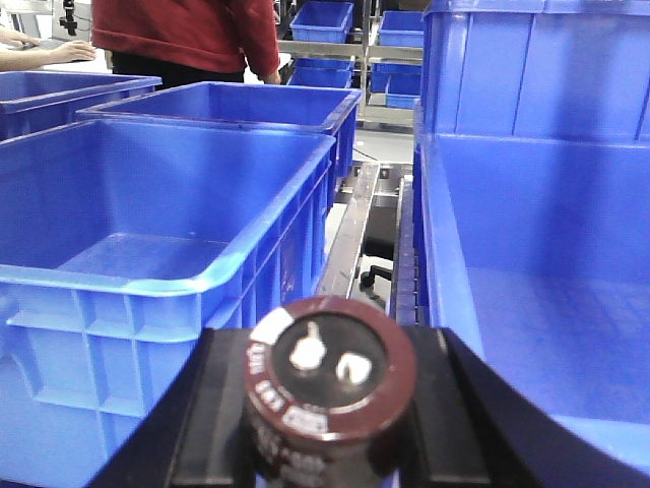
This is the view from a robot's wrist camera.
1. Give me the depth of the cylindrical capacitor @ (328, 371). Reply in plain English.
The estimated depth of the cylindrical capacitor @ (328, 371) from the camera is 85 millimeters.
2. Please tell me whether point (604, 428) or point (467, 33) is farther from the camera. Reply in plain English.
Between point (467, 33) and point (604, 428), the one that lies farther from the camera is point (467, 33).
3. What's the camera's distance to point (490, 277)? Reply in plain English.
Along the camera's viewing axis, point (490, 277) is 595 millimeters out.
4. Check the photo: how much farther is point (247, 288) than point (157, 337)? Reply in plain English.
Behind point (157, 337), at a greater camera distance, sits point (247, 288), by 49 millimeters.
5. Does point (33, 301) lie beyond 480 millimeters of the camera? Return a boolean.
false
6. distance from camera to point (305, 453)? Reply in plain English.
From the lens, point (305, 453) is about 77 millimeters away.
